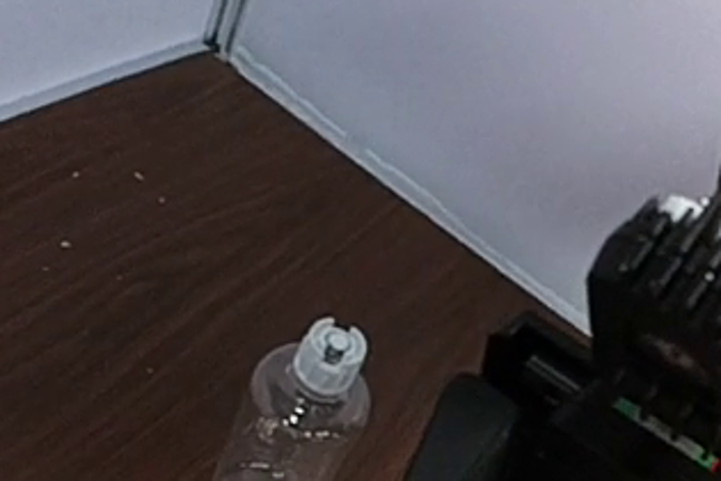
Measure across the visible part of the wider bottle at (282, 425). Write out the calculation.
Actual span ≈ 6.4 cm
Edge pixels: (239, 408), (347, 451)
Apparent span = √((347 − 239)² + (451 − 408)²) = 116 px
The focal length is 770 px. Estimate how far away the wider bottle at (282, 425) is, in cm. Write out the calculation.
Distance = focal length × actual span ÷ apparent span = 770 × 6.4 ÷ 116 = 42.5 cm
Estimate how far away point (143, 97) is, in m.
0.754
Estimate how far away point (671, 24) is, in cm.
67.0
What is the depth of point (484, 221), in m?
0.836
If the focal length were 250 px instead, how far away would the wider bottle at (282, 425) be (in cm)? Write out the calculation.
Distance = focal length × actual span ÷ apparent span = 250 × 6.4 ÷ 116 = 13.8 cm
